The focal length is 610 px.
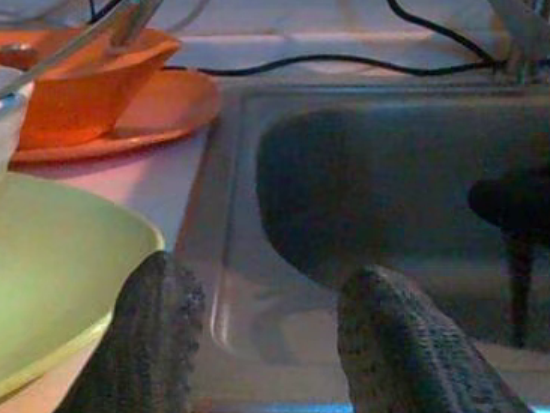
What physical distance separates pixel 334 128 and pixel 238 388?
1.193 feet

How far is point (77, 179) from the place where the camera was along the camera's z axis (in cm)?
33.3

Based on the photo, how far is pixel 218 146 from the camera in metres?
0.390

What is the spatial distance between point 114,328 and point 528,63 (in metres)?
0.533

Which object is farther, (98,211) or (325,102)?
(325,102)

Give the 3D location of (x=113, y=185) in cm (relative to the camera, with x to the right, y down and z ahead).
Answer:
(-8.8, -1.1, 32.6)

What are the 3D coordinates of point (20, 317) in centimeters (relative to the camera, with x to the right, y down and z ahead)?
(-8.3, 3.6, 18.8)

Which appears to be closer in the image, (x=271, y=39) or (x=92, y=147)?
(x=92, y=147)

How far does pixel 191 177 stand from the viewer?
1.110ft

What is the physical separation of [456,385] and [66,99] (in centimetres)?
30.8

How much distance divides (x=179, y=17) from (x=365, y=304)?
1.775ft

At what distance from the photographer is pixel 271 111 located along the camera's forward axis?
1.557 ft

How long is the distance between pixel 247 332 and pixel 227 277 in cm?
3.9

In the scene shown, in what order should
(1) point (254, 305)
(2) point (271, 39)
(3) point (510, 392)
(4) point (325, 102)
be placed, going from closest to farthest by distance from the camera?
(3) point (510, 392), (1) point (254, 305), (4) point (325, 102), (2) point (271, 39)

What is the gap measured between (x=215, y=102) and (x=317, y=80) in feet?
0.496

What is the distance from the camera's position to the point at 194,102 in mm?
452

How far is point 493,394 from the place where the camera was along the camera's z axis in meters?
0.068

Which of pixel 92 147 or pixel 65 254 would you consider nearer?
pixel 65 254

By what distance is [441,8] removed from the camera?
58.0cm

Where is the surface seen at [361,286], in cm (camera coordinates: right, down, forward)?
(1.3, 1.2, 9.2)

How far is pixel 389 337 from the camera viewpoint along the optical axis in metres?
0.078

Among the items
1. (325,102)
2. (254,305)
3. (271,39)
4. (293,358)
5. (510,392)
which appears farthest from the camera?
(271,39)

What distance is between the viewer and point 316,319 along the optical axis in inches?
8.11
